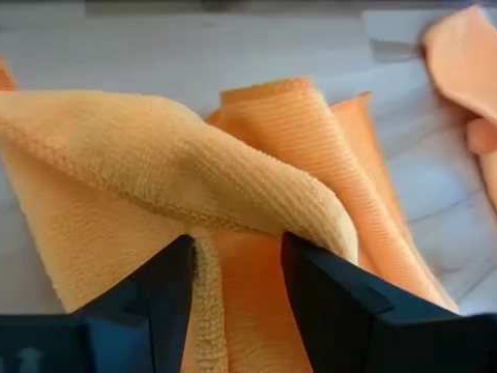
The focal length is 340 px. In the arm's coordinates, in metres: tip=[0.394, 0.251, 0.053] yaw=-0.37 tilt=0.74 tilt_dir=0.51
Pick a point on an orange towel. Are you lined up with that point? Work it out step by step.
Orange towel: at (484, 78)
Spot straight below the gripper: (235, 248)
Error right in the picture ≈ 0.285 m
Error up in the picture ≈ 0.151 m
Picture right, in the arm's axes = (cos(yaw), sin(yaw)) = (cos(-0.37), sin(-0.37)) = (0.932, -0.362)
Picture up, in the arm's axes = (-sin(yaw), cos(yaw)) = (0.362, 0.932)
Move = error right × picture right + error up × picture up = 0.285 × (0.932, -0.362) + 0.151 × (0.362, 0.932) = (0.320, 0.038) m
New position = tip + move = (0.394, 0.251) + (0.320, 0.038) = (0.714, 0.289) m
Distance to move = √(0.320² + 0.038²) = 0.322 m
Lined up (within 0.02 m)? 0.322 ≥ 0.02, so no
